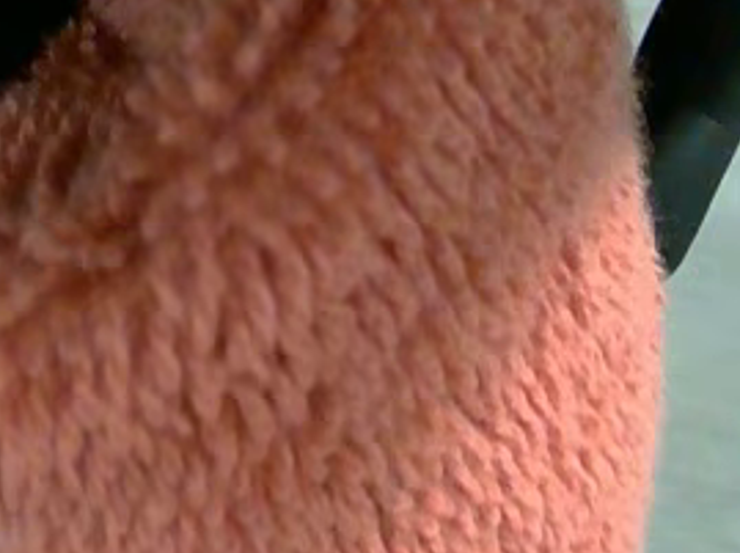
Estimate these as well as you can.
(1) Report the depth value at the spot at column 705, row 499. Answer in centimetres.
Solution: Looks like 49.4 centimetres.
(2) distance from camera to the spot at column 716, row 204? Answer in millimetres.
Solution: It's 535 millimetres away.
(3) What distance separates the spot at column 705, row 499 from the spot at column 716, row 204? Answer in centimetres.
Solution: Straight line: 14.1 centimetres.
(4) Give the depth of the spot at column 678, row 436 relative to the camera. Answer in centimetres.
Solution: The spot at column 678, row 436 sits about 50.4 centimetres away.
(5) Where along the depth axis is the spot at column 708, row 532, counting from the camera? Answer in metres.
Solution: I'd estimate 0.490 metres.
